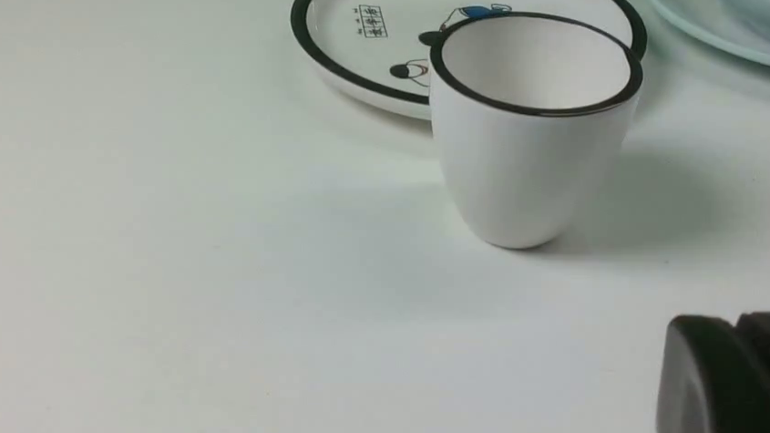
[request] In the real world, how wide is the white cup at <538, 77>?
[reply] around 67 mm
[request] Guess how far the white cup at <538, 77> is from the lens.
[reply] around 333 mm
